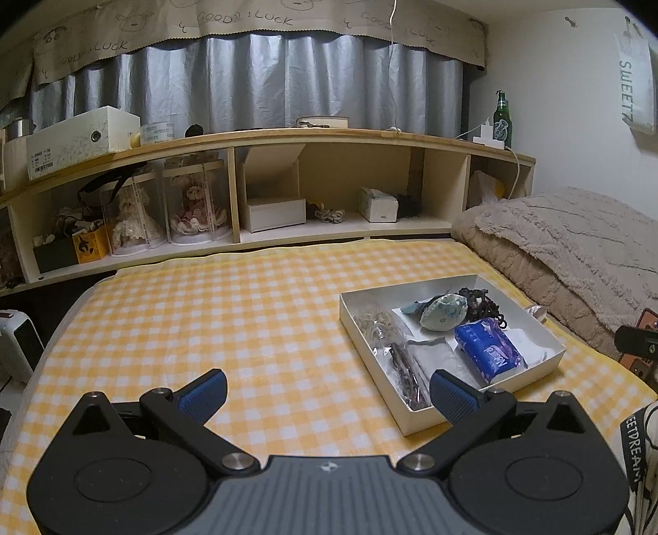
Query: Where in the image can you see any bag?
Result: [405, 379]
Query: depth of the surface at [162, 177]
Measure in centimetres.
Result: 71.1 cm
Query: What is the distance between the camera and the surface at [442, 325]? Measure in centimetres.
Result: 49.0 cm
Query: Which is closer to the camera if you compare the surface at [257, 275] and the blue tissue pack?
Result: the blue tissue pack
Query: Estimate depth: the shallow white box located at [415, 419]. Measure in centimetres.
Result: 32.5 cm
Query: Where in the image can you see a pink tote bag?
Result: I don't see a pink tote bag.
